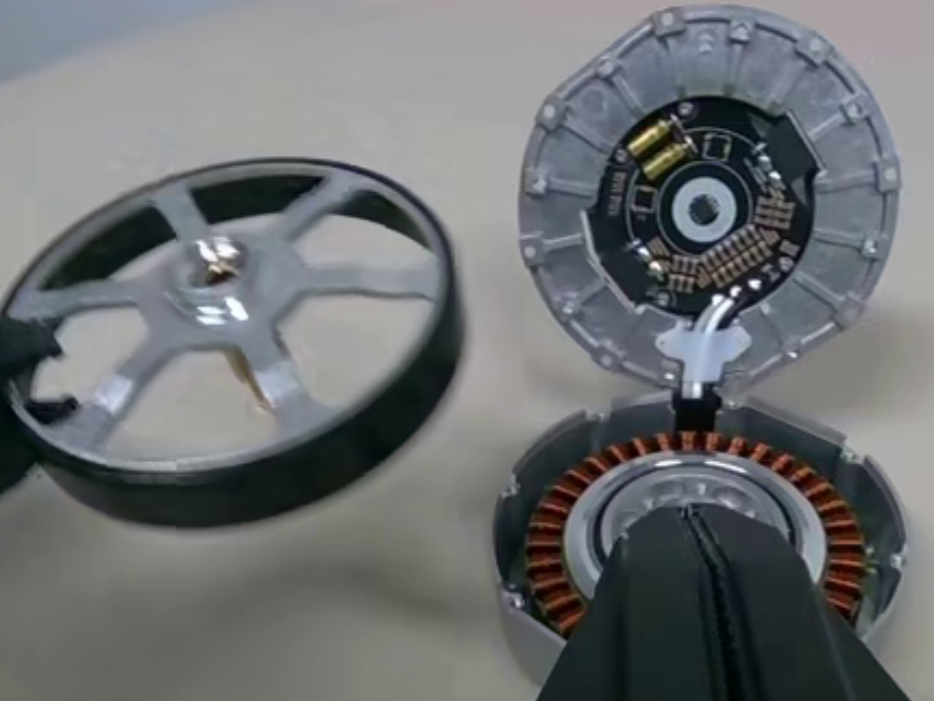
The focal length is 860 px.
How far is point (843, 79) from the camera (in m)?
0.193
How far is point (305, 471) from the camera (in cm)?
13.9
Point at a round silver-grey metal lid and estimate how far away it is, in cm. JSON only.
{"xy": [752, 57], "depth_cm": 19.4}
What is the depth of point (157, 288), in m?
0.153
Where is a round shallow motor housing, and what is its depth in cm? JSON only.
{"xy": [229, 281], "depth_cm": 15.2}
